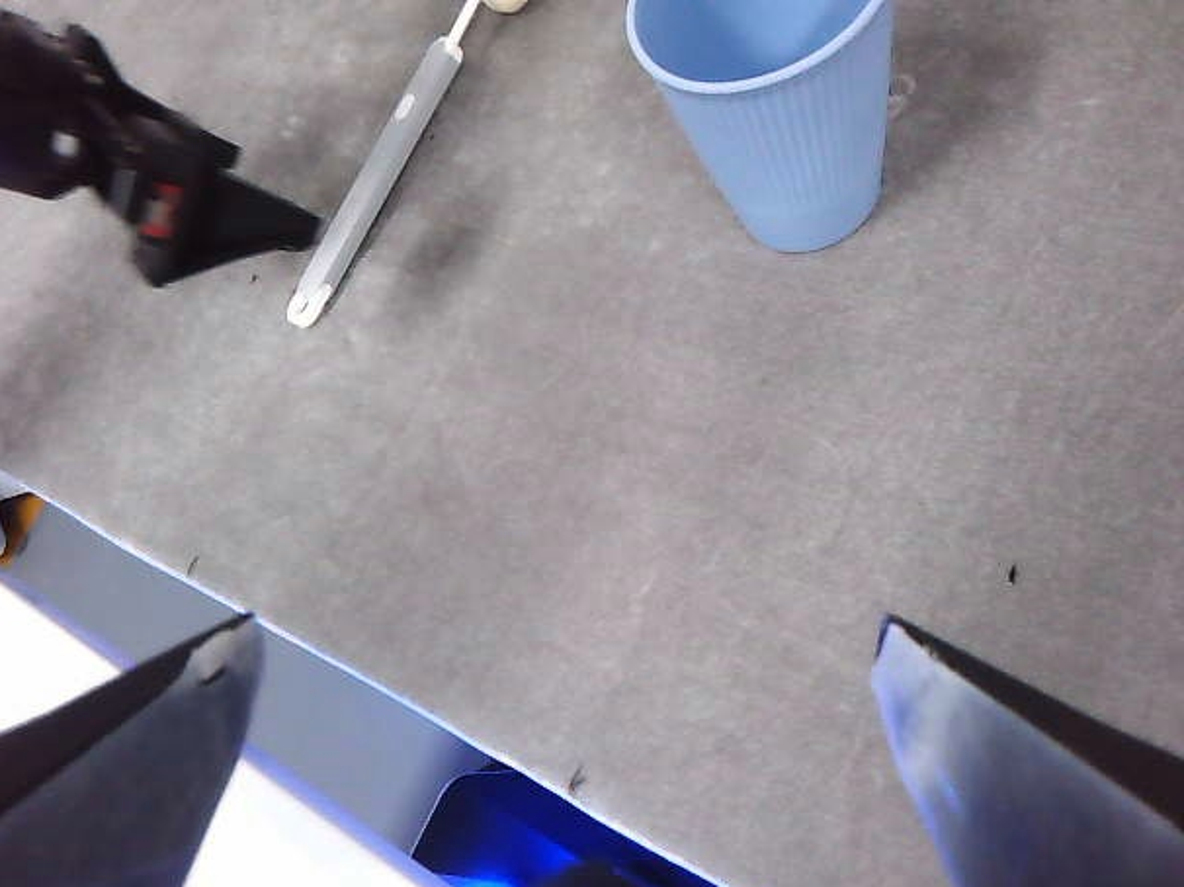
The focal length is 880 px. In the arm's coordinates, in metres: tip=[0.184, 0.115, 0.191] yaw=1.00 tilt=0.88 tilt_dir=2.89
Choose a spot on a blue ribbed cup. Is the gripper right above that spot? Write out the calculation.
Blue ribbed cup: at (774, 86)
Going straight down, the gripper lands at: (763, 777)
Offset right in the image ≈ 0.034 m
Offset up in the image ≈ 0.178 m
Image right, in the arm's axes = (cos(yaw), sin(yaw)) = (cos(1.00), sin(1.00)) = (0.540, 0.841)
Image up, in the arm's axes = (-sin(yaw), cos(yaw)) = (-0.841, 0.540)
Move = offset right × image right + offset up × image up = 0.034 × (0.540, 0.841) + 0.178 × (-0.841, 0.540) = (-0.131, 0.125) m
Goal = tip + move = (0.184, 0.115) + (-0.131, 0.125) = (0.053, 0.240) m
Length of the move = √((-0.131)² + 0.125²) = 0.181 m
Lined up (within 0.02 m)? 0.181 ≥ 0.02, so no
